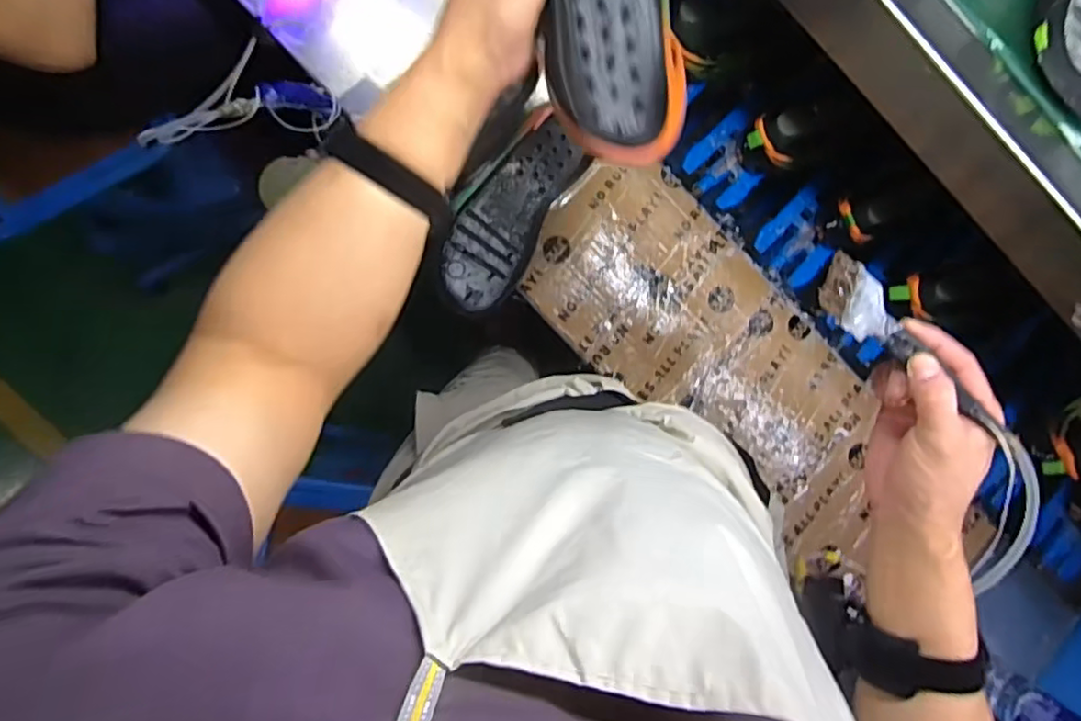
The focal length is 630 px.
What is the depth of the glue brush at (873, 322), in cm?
41.0
